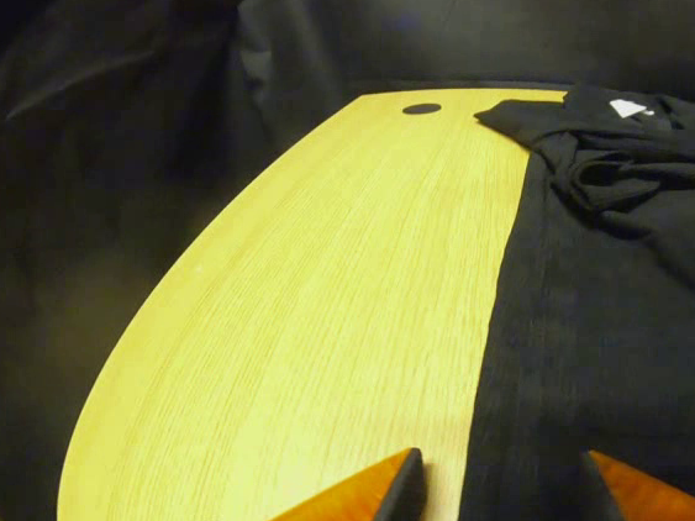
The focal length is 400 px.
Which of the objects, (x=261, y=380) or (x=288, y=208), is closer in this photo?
(x=261, y=380)

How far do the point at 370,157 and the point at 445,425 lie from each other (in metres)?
0.308

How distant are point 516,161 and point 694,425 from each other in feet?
0.921

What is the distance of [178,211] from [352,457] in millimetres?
575

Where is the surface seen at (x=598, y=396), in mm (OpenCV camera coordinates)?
(94, 61, 120)

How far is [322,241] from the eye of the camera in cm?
27.1

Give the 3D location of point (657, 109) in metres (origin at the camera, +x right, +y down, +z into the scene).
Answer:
(0.361, -0.241, 0.348)

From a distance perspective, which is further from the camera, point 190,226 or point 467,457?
point 190,226

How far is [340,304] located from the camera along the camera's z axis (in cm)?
21.4

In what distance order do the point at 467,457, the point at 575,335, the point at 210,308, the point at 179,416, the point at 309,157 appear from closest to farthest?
the point at 467,457
the point at 575,335
the point at 179,416
the point at 210,308
the point at 309,157

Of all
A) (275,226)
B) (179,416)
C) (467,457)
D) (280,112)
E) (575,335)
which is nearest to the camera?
(467,457)

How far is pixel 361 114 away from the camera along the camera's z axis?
0.538 m

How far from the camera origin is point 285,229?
30.0 centimetres

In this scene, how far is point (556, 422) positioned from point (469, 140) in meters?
0.330

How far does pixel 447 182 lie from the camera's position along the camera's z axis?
299 mm

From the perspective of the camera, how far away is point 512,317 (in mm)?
167

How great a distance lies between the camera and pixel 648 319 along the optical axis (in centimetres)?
14.0

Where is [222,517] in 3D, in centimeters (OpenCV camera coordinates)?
(-6.8, 11.6, 13.0)

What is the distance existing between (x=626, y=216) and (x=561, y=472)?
172mm

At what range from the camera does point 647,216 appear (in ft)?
0.609

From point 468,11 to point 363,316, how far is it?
2.356 feet

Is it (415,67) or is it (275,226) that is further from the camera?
(415,67)

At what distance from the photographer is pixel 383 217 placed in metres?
0.276
